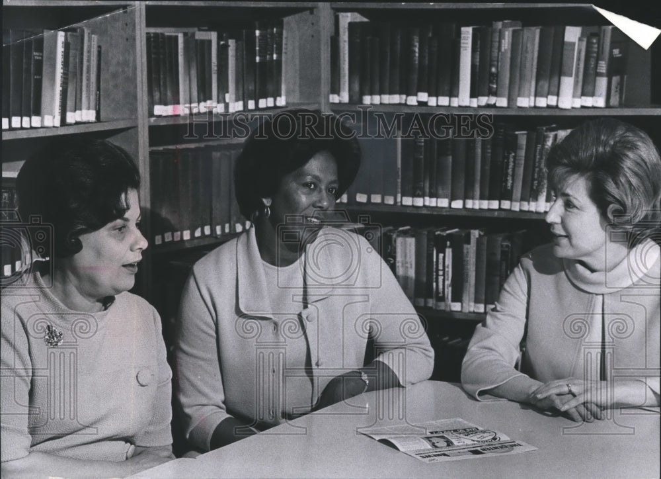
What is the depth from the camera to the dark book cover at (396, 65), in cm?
213.9
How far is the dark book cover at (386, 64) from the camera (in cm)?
214.8
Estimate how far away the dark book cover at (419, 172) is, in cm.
219.3
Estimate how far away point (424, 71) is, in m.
2.145
